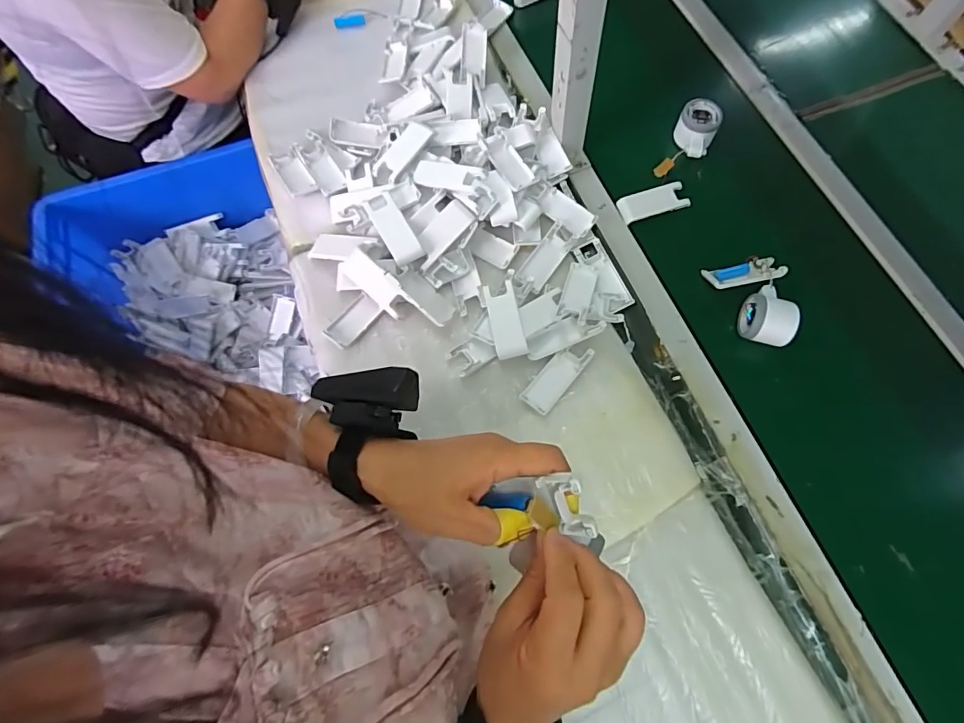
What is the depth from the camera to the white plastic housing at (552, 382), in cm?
58.6
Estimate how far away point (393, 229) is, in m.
0.606
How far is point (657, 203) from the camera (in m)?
0.686
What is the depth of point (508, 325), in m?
0.594
